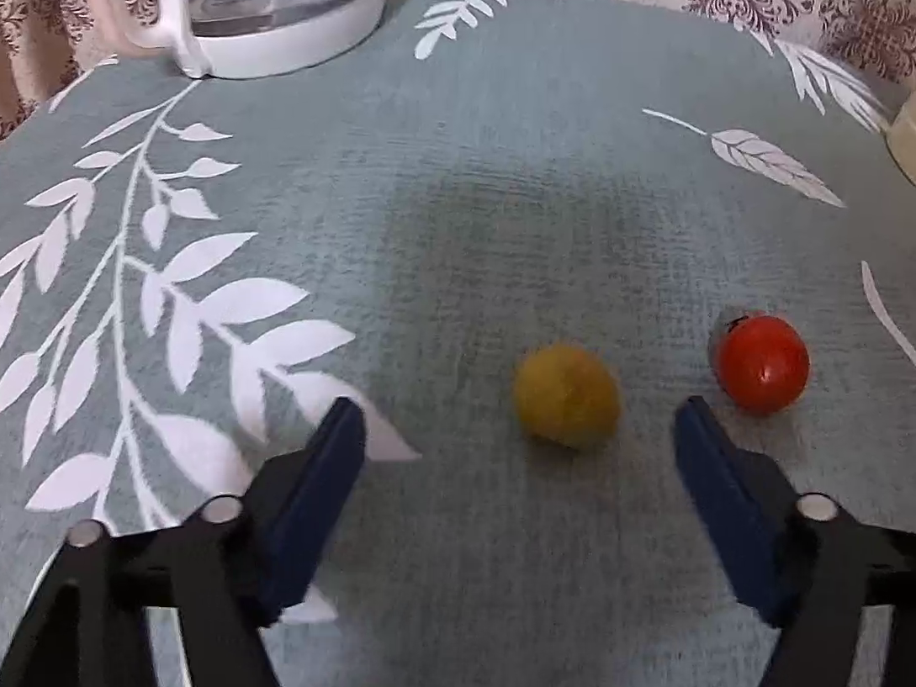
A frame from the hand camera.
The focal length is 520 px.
<question>Report the depth value at the small yellow fruit at (564, 395). Use meters. Number only.</question>
<answer>0.12</answer>
<question>How wide must the gripper open to fit around the small yellow fruit at (564, 395)? Use meters. Number only.</question>
<answer>0.03</answer>
<question>Between the red tomato at (761, 353) and the small yellow fruit at (564, 395), how far is it? Use meters. Number only.</question>
<answer>0.06</answer>
